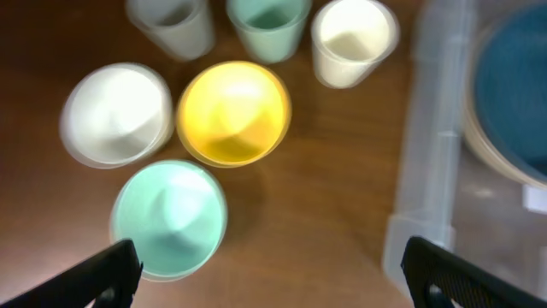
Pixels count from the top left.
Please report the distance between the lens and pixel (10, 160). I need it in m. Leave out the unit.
0.356
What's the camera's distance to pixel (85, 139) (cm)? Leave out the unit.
32.6
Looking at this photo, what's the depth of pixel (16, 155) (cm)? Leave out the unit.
35.7
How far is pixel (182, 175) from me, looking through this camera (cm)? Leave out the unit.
33.0
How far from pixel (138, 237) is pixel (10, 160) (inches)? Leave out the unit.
8.4
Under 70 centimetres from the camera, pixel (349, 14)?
yes
